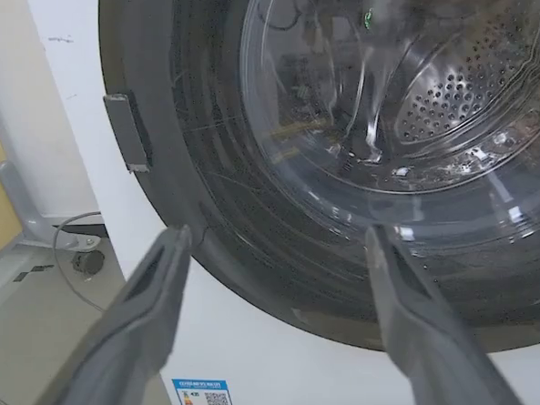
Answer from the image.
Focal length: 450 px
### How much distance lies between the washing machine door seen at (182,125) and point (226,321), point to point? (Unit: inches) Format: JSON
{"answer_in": 8.8}

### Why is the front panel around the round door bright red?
The front panel around the round door is white, not bright red.

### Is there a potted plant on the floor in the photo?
No, there is no potted plant on the floor.

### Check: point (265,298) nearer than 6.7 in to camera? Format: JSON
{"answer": false}

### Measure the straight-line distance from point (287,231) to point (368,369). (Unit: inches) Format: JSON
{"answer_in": 7.9}

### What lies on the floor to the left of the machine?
A thin cable

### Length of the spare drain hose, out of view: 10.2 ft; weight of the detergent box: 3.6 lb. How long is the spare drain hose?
The spare drain hose is 10.2 ft long.

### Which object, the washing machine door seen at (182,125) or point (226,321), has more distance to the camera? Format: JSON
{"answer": "point (226,321)"}

